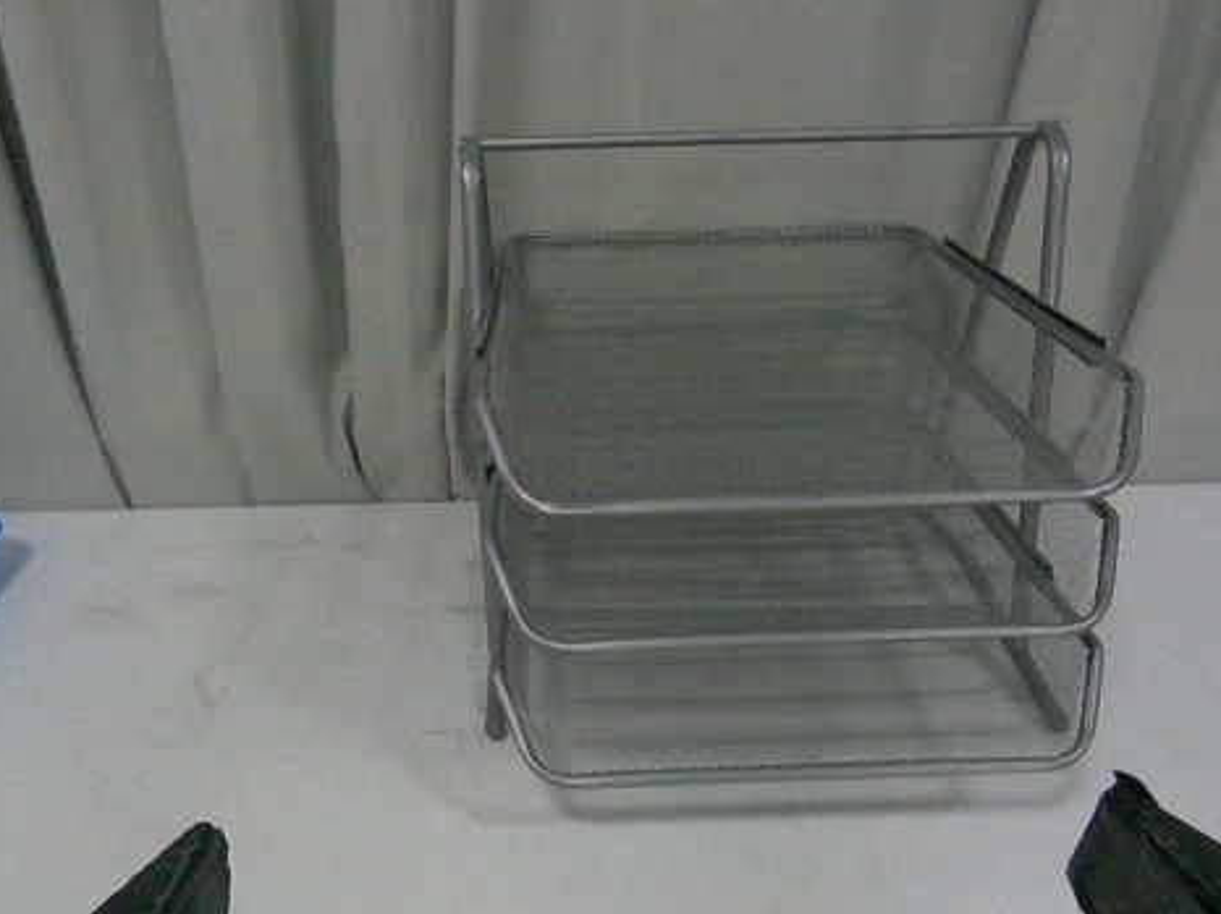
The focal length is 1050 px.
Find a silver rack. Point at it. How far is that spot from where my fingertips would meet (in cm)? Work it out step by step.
Where the fingertips would meet: pixel (612, 828), depth ≈ 10.0 cm
Silver rack: pixel (818, 383), depth ≈ 70.1 cm
Ahead = object depth - fingertip depth = 70.1 - 10.0 = 60.1 cm
Right of the fingertips ≈ 18.6 cm
Down from the fingertips ≈ -16.4 cm
Straight-line distance = sqrt(ahead^2 + right^2 + down^2) = sqrt(60.1^2 + 18.6^2 + (-16.4)^2) = 65.0 cm
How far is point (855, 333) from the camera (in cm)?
68.1
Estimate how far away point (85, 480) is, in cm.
73.6
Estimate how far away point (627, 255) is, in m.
0.658
